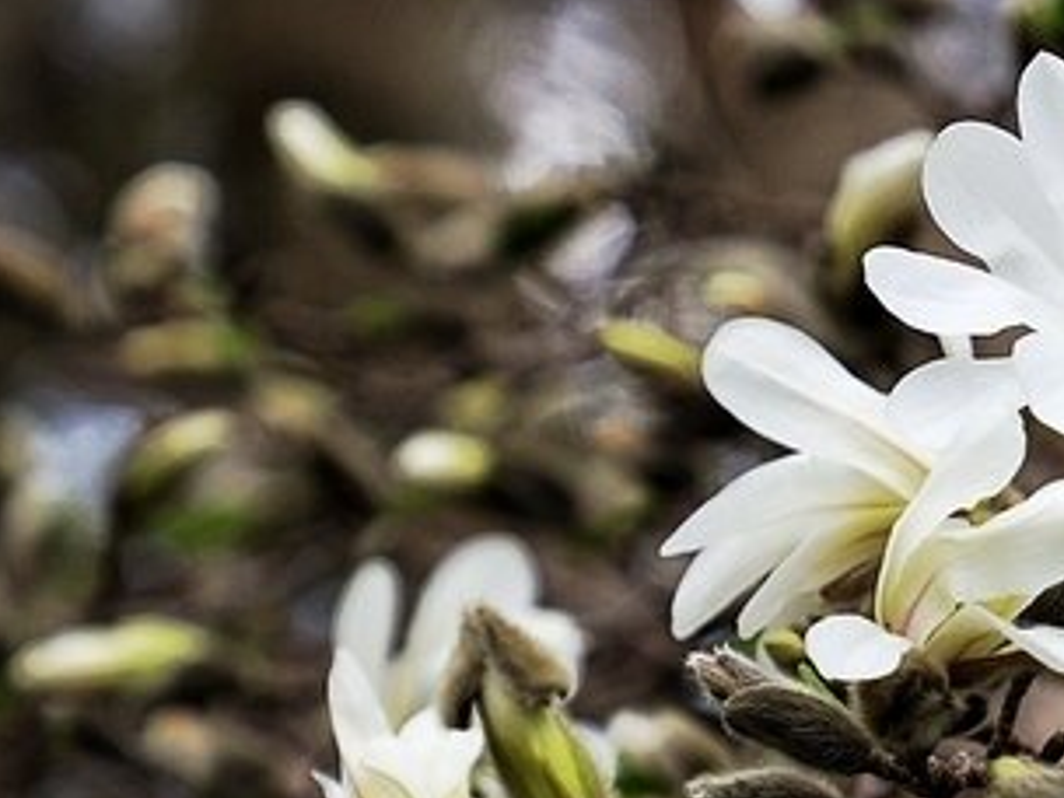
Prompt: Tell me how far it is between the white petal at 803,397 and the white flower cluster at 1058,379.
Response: ~1.6 inches

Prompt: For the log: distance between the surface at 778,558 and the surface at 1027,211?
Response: ~2.6 inches

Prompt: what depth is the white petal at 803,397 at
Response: ~23.3 inches

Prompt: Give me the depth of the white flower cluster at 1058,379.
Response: ~22.7 inches

